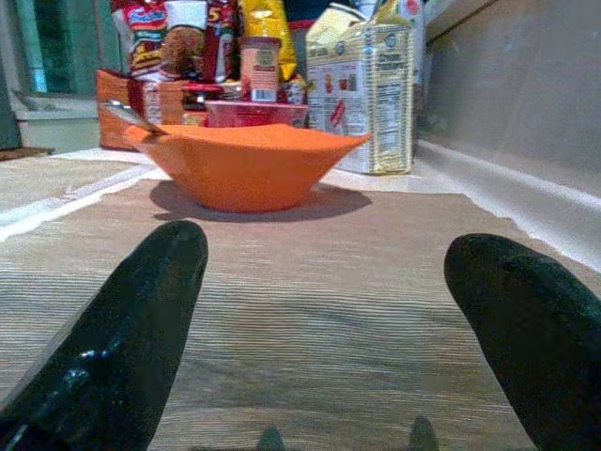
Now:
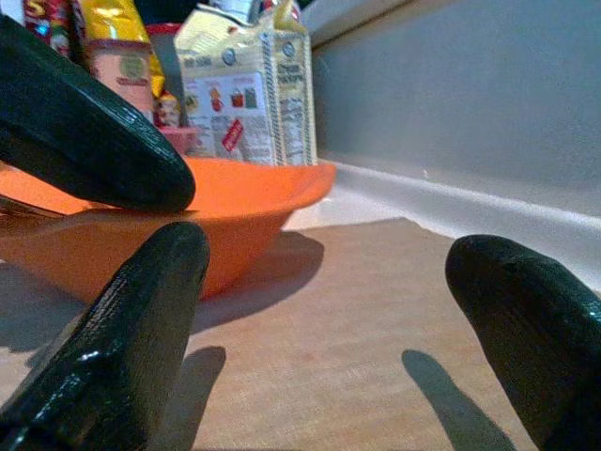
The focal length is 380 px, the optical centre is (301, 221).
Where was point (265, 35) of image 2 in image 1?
[368, 29]
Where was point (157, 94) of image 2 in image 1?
[287, 78]
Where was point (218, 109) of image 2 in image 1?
[329, 91]
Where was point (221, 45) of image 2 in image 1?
[338, 37]
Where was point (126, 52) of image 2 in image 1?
[262, 46]
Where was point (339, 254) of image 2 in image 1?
[378, 207]
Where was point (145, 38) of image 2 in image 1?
[285, 33]
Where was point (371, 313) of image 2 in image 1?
[362, 237]
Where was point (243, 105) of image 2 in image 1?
[347, 88]
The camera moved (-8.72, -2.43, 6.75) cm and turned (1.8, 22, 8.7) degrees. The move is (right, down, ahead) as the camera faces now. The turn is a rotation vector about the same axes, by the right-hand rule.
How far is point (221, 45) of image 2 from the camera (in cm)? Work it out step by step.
Same point in image 1: (338, 37)
Lens distortion: small
Corrected for the turn = (338, 37) rotated by (-1.8, -22, -8.7) degrees = (161, 50)
Parallax in x = 161 - 221 = -60 px
Pixels from centre = 161 - 301 = -140 px
Depth = (focal length · move right - pixels from centre · move ahead) / parallax = (380 · (-8.72) - (-140) · 6.75) / (-60) = (-3313.6 - (-945)) / (-60) = -2368.6 / (-60) = 39.5 cm
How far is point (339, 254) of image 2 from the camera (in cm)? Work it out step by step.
Same point in image 1: (378, 207)
Lens distortion: small
Corrected for the turn = (378, 207) rotated by (-1.8, -22, -8.7) degrees = (229, 219)
Parallax in x = 229 - 339 = -110 px
Pixels from centre = 229 - 301 = -72 px
Depth = (focal length · move right - pixels from centre · move ahead) / parallax = (380 · (-8.72) - (-72) · 6.75) / (-110) = (-3313.6 - (-486)) / (-110) = -2827.6 / (-110) = 25.7 cm
